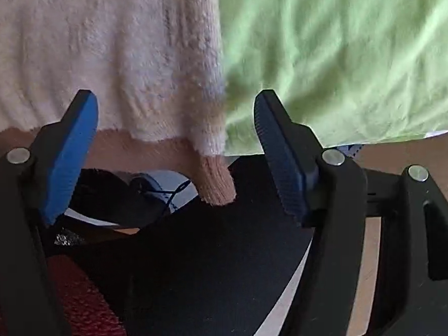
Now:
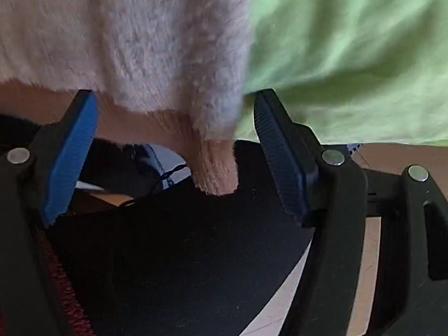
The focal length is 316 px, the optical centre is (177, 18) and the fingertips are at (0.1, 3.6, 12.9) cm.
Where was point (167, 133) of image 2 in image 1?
[173, 157]
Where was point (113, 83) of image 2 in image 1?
[130, 121]
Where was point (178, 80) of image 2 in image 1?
[179, 115]
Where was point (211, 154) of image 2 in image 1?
[210, 168]
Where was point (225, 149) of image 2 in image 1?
[221, 163]
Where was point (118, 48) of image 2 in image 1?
[134, 96]
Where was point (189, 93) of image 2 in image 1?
[187, 123]
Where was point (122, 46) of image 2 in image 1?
[137, 95]
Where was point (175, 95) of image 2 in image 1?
[178, 125]
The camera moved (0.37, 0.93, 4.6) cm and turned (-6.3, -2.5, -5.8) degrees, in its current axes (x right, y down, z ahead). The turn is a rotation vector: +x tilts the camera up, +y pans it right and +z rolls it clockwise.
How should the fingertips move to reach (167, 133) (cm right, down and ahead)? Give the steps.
In image 1: (173, 157)
Lens distortion: too large to triangulate
Depth by eye ≈ 12.9 cm
Right of the camera ≈ -0.4 cm
Down from the camera ≈ 4.9 cm
Offset = (right, down, depth) − fingertips = (-0.4, 4.9, 12.9) − (0.1, 3.6, 12.9) = (-0.5, 1.3, 0.0) cm
Would the fingertips close on that exact spot? maybe
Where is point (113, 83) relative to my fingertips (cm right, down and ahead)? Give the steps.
In image 1: (130, 121)
Lens distortion: small
With the camera's turn undone = (130, 121) rotated by (6.3, 2.5, 5.8) degrees = (137, 79)
Disparity in x = 137 − 113 = 24 px
Pixels from centre = 137 − 177 = -40 px
Depth = (focal length × move right − pixels from centre × move ahead) ÷ disparity = (316 × 0.37 − (-40) × 4.6) ÷ 24 = (116.92 − (-184)) ÷ 24 = 300.92 ÷ 24 = 12.5 cm
Right of the camera = (x − centre x) × depth ÷ focal length = (113 − 177) × 12.5 ÷ 316 = -2.5 cm
Down from the camera = (y − centre y) × depth ÷ focal length = (83 − 18) × 12.5 ÷ 316 = 2.6 cm
Offset = (right, down, depth) − fingertips = (-2.5, 2.6, 12.5) − (0.1, 3.6, 12.9) = (-2.6, -1.0, -0.4) cm
Would the fingertips close on that exact spot? maybe
